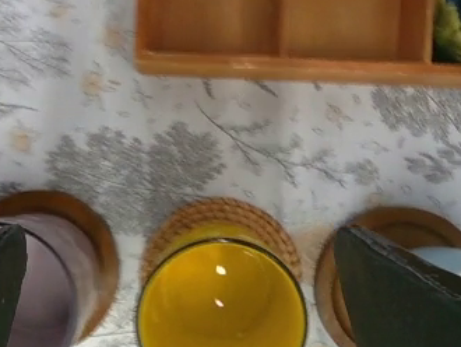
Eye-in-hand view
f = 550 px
The side of the gripper that the yellow cup located at (222, 321) is on is the right.
The yellow cup located at (222, 321) lies ahead of the gripper tips, along the gripper axis, by 7 cm.
